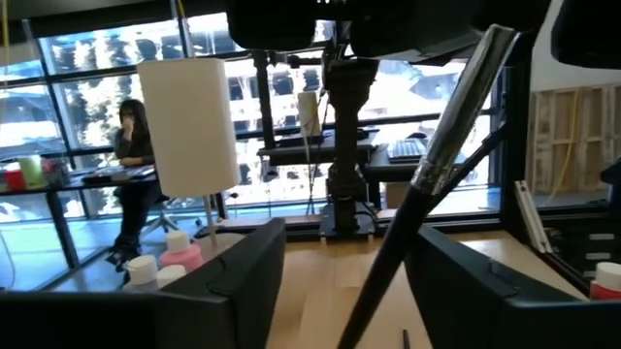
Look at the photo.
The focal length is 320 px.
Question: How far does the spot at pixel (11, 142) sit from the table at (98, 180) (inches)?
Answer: 92.6 in

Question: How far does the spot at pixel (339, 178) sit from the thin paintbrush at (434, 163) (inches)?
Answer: 23.1 in

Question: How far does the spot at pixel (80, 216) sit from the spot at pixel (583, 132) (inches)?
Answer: 207.2 in

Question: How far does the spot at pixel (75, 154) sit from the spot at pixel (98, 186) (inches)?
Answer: 73.1 in

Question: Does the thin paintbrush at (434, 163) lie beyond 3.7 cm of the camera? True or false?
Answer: true

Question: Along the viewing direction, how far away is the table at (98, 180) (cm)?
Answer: 201.4 cm

